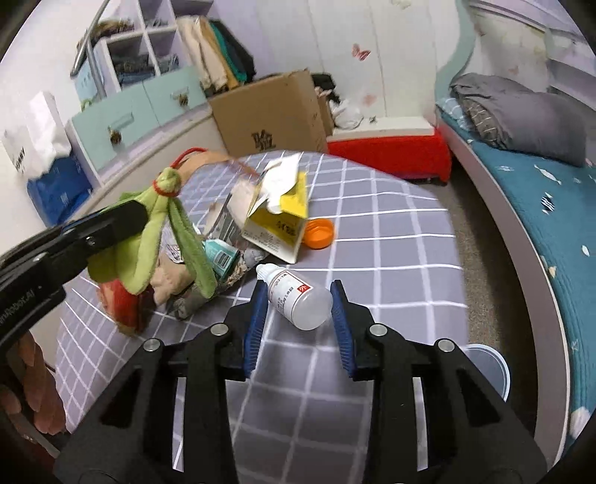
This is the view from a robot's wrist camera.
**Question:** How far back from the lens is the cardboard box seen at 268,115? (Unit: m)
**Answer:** 0.929 meters

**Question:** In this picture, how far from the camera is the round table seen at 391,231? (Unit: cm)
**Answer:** 19.4 centimeters

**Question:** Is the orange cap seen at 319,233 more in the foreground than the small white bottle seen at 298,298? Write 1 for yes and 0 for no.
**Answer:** 0

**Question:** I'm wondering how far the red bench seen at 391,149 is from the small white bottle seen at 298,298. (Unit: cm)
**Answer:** 135.3 centimeters

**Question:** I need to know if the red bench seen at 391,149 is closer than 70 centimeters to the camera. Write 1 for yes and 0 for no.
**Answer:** 0

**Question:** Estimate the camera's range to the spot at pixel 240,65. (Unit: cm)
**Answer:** 102.9 centimeters

